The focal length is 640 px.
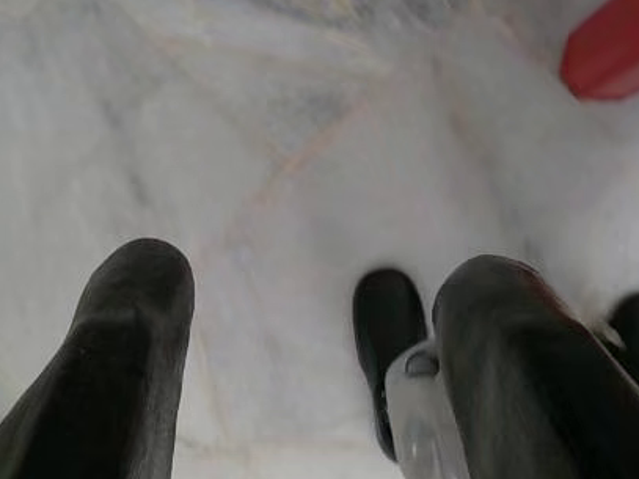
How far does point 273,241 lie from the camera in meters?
0.66

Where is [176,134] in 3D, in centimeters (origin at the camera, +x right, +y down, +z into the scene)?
(-15.0, -10.9, 66.0)

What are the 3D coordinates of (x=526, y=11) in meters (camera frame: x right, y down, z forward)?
(0.203, -0.224, 0.648)

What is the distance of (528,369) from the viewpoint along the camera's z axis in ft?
0.24

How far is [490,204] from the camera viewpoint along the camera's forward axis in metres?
0.65

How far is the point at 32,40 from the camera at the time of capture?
0.66 meters

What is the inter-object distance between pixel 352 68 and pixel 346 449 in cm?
39.3

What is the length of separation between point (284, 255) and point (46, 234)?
260 millimetres

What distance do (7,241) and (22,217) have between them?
32 millimetres

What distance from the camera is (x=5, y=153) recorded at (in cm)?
66.7

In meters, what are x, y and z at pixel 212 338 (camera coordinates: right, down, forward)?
(-0.113, 0.105, 0.663)

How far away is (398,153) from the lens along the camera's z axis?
2.145ft

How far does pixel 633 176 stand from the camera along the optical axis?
647 mm

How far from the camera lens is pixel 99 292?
3.21 inches

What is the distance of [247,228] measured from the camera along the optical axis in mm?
660

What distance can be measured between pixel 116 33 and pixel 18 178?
188mm

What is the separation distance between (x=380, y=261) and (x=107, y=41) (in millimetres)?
367

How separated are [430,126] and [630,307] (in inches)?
10.38
